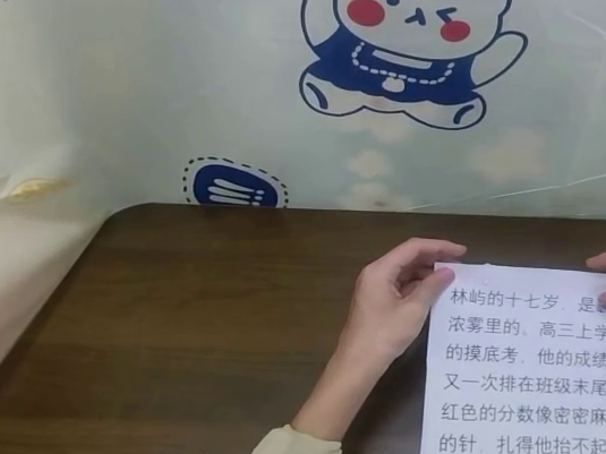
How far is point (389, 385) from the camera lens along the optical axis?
0.550 meters

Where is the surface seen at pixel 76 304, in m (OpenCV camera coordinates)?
(-0.223, 0.087, 0.665)

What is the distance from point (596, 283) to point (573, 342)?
0.202 ft

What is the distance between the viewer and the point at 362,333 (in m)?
0.412

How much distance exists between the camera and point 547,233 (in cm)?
63.2

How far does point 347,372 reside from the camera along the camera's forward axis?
39.9 cm

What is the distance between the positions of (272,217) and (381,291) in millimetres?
326

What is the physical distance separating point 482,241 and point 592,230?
0.146 metres

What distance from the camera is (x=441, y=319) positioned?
0.461 metres

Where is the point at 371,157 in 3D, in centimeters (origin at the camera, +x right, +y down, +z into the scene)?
(7.0, -8.3, 58.3)

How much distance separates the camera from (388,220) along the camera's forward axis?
2.275ft

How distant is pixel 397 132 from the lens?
53.4 cm

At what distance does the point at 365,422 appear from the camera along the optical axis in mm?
517

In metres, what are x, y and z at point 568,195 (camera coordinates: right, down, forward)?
(0.300, -0.038, 0.567)

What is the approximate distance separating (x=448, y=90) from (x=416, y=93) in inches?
1.17

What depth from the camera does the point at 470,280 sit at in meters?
0.457

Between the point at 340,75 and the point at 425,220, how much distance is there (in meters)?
0.276
